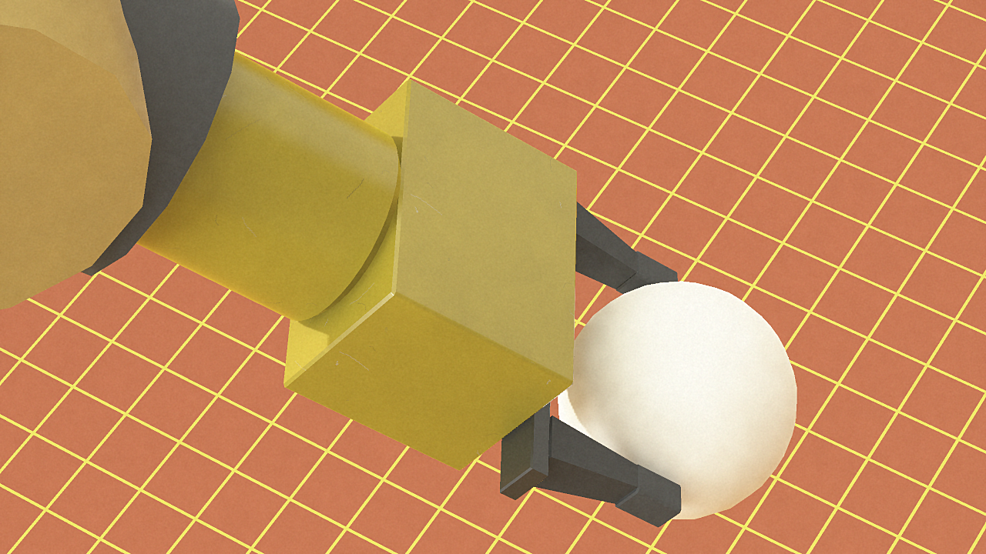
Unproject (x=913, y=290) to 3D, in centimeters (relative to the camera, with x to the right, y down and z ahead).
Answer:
(16.2, 0.5, 104.2)

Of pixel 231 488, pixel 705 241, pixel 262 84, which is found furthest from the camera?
pixel 705 241

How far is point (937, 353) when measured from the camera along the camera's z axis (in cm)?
102.4

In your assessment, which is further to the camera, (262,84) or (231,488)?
(231,488)

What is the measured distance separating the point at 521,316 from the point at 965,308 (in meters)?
0.384

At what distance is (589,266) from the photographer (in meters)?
0.768

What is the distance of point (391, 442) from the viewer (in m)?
1.003

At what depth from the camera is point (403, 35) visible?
3.706 ft

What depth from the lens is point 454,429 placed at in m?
0.710

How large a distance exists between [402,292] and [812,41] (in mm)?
489

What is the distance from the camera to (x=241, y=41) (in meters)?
1.129

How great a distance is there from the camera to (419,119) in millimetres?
710

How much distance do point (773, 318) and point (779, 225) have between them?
4.6 cm

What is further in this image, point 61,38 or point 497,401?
point 497,401

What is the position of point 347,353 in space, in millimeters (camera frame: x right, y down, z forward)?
(-37, 19, 687)

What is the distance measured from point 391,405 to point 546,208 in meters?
0.069

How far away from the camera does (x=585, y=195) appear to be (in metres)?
1.074

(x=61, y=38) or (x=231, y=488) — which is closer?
(x=61, y=38)

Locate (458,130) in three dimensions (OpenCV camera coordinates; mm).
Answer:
(-9, -39, 718)

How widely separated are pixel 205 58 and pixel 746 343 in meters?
0.178

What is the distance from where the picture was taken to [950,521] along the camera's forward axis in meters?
0.978

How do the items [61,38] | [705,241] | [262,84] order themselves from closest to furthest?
[61,38]
[262,84]
[705,241]

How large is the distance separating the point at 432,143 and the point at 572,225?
4.7cm
